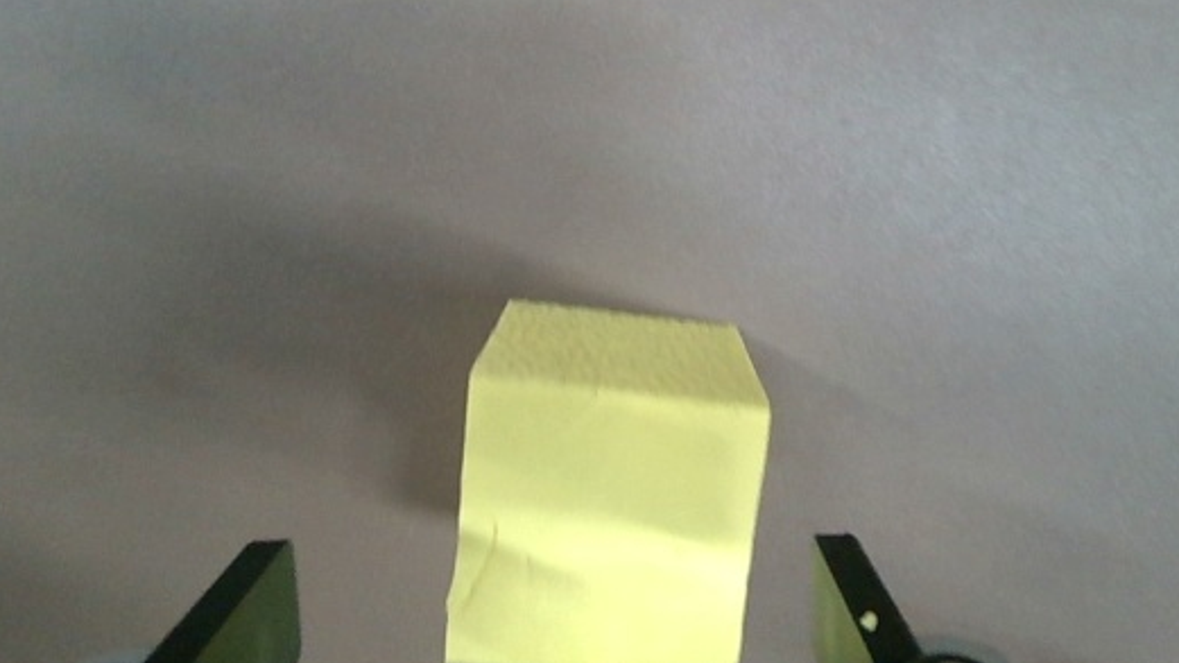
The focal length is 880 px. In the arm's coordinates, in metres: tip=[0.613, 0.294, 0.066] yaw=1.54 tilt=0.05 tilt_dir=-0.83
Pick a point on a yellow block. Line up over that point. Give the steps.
Yellow block: at (616, 446)
Going straight down, the gripper lands at: (563, 511)
Error right in the image ≈ 0.011 m
Error up in the image ≈ 0.013 m
Image right, in the arm's axes = (cos(yaw), sin(yaw)) = (cos(1.54), sin(1.54)) = (0.031, 1.000)
Image up, in the arm's axes = (-sin(yaw), cos(yaw)) = (-1.000, 0.031)
Move = error right * image right + error up * image up = 0.011 * (0.031, 1.000) + 0.013 * (-1.000, 0.031) = (-0.013, 0.011) m
Target = tip + move = (0.613, 0.294) + (-0.013, 0.011) = (0.600, 0.305) m
Distance to move = sqrt((-0.013)^2 + 0.011^2) = 0.017 m
Lined up before the move (within 0.02 m)? 0.017 < 0.02, so yes
